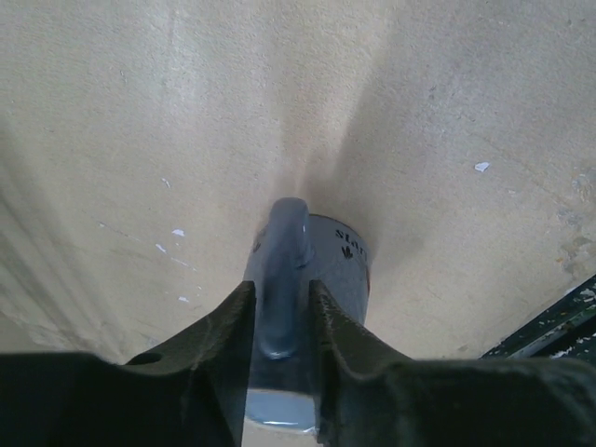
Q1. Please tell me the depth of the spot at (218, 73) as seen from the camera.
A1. 145 millimeters.

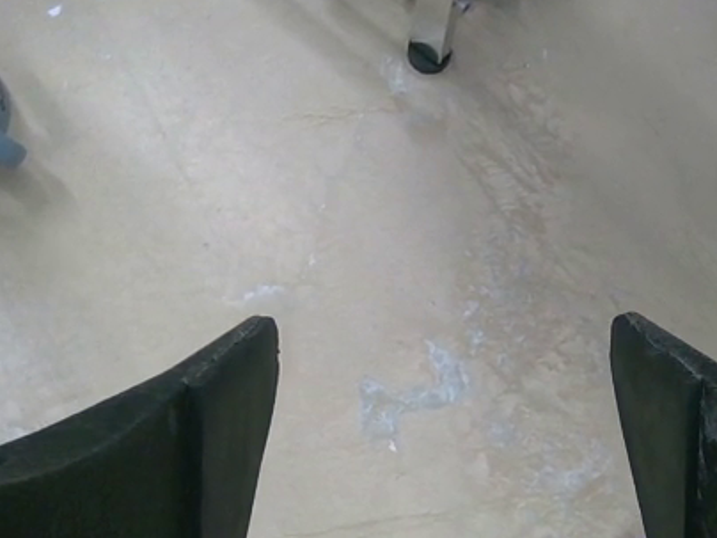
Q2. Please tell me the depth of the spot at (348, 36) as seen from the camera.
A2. 377 millimeters.

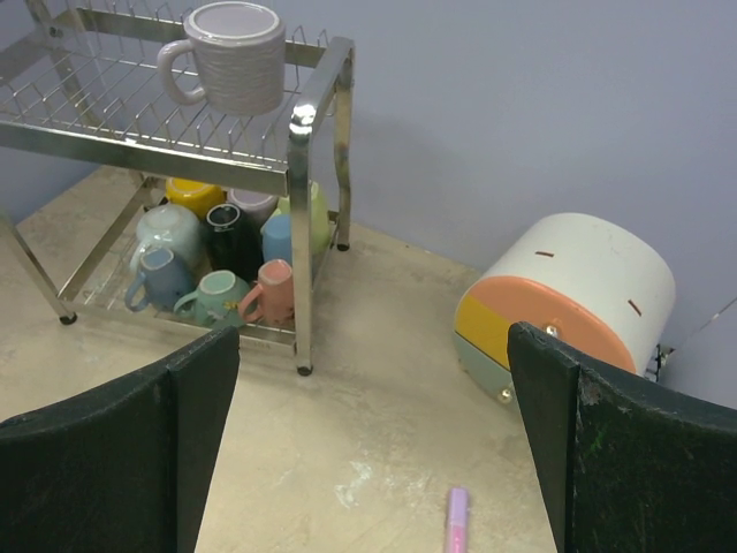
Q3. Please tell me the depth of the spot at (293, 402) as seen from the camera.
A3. 653 millimeters.

